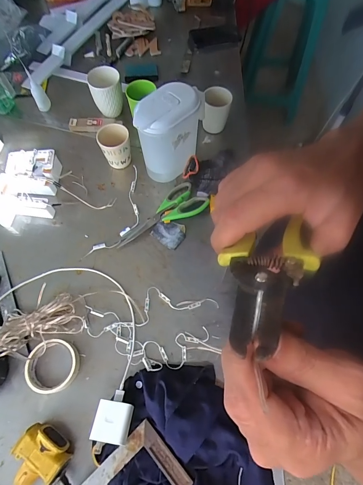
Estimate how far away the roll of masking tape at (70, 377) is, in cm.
50.7
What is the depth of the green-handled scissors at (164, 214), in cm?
63.1
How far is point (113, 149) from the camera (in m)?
0.647
